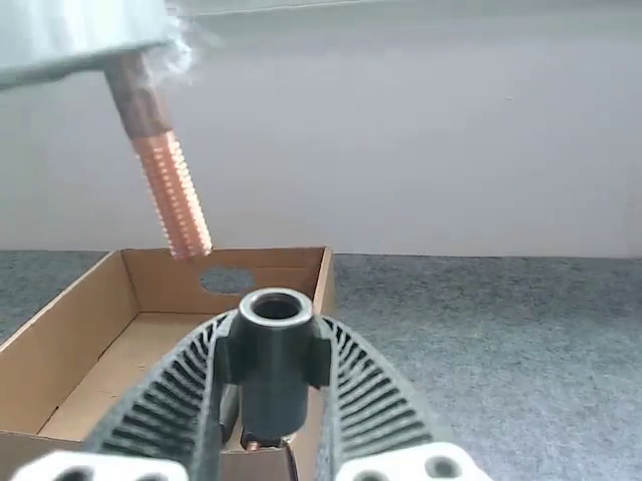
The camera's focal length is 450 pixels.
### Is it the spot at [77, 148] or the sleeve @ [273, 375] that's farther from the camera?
the spot at [77, 148]

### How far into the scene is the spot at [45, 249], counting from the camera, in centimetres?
roughly 56.2 centimetres

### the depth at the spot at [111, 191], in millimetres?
roughly 505 millimetres

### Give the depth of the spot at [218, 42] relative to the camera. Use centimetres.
roughly 41.0 centimetres

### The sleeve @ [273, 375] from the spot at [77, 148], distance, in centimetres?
roughly 46.5 centimetres

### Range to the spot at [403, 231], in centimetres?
roughly 46.3 centimetres

